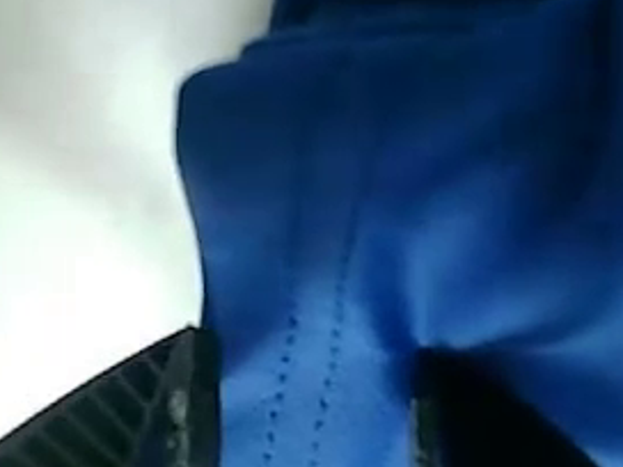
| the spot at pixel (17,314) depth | 129 mm |
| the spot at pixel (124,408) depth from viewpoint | 115 mm |
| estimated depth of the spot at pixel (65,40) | 99 mm |
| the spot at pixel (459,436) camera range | 111 mm |
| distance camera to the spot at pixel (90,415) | 113 mm |
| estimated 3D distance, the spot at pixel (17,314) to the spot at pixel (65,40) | 44 mm |
